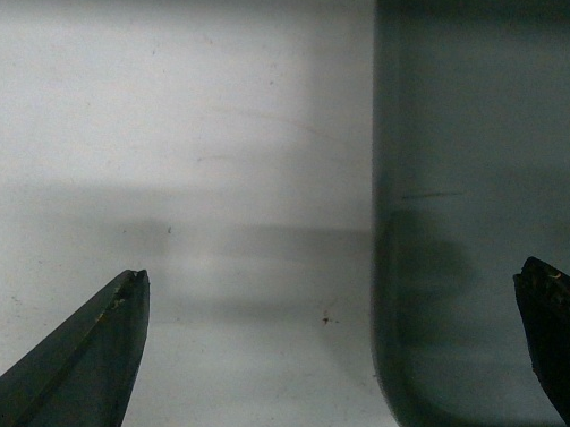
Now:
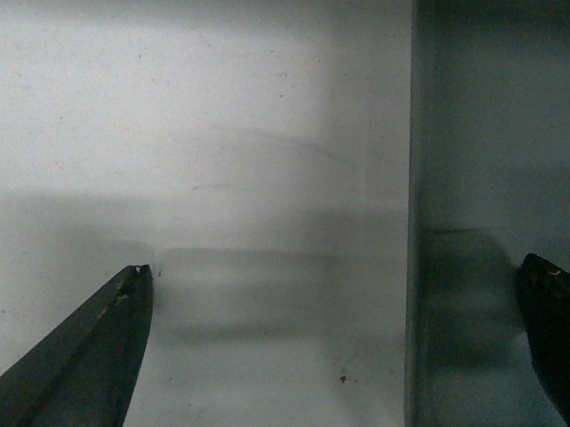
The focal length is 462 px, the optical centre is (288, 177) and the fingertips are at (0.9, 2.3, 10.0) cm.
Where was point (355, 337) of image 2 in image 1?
[336, 283]
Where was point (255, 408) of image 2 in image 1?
[249, 351]
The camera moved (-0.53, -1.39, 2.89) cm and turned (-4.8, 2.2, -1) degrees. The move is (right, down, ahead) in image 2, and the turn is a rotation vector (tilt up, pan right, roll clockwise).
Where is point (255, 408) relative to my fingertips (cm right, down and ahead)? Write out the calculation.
Same point in image 1: (249, 351)
Lens distortion: small
Corrected for the turn = (249, 351) rotated by (4.8, -2.2, 1) degrees = (230, 308)
Disparity in y = 308 − 408 = -100 px
Pixels from centre = 308 − 177 = 131 px
Depth = (focal length × move down − pixels from centre × move ahead) ÷ disparity = (462 × (-1.39) − 131 × 2.89) ÷ (-100) = (-642.18 − 378.59) ÷ (-100) = -1020.77 ÷ (-100) = 10.2 cm
Right of the camera = (x − centre x) × depth ÷ focal length = (255 − 288) × 10.2 ÷ 462 = -0.7 cm
Down from the camera = (y − centre y) × depth ÷ focal length = (408 − 177) × 10.2 ÷ 462 = 5.1 cm
Offset = (right, down, depth) − fingertips = (-0.7, 5.1, 10.2) − (0.9, 2.3, 10.0) = (-1.6, 2.8, 0.2) cm
If I closed now, would that point be between the fingertips? no
